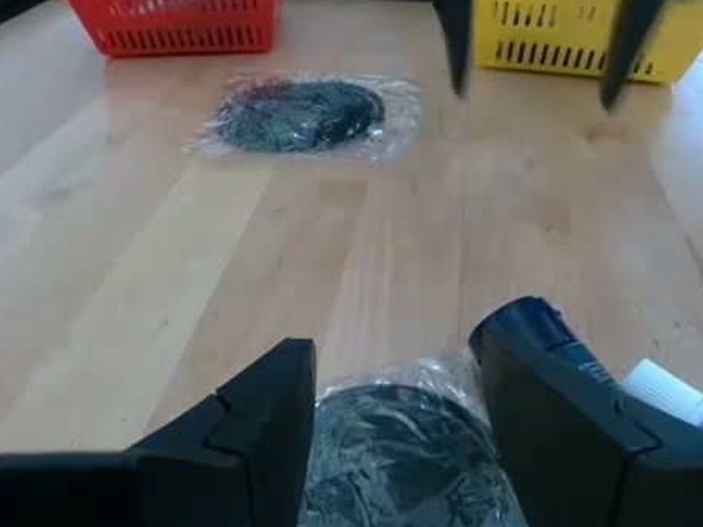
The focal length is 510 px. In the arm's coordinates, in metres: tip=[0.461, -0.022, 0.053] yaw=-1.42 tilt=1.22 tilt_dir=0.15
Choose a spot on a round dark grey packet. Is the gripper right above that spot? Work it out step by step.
Round dark grey packet: at (390, 439)
Going straight down, the gripper lands at: (384, 465)
Offset right in the image: about 0.002 m
Offset up in the image: about 0.008 m
Image right, in the arm's axes = (cos(yaw), sin(yaw)) = (cos(-1.42), sin(-1.42)) = (0.150, -0.989)
Image up, in the arm's axes = (-sin(yaw), cos(yaw)) = (0.989, 0.150)
Move = offset right * image right + offset up * image up = 0.002 * (0.150, -0.989) + 0.008 * (0.989, 0.150) = (0.008, -0.001) m
Target = tip + move = (0.461, -0.022) + (0.008, -0.001) = (0.469, -0.023) m
Length of the move = sqrt(0.008^2 + (-0.001)^2) = 0.008 m
Lined up (within 0.02 m)? 0.008 < 0.02, so yes
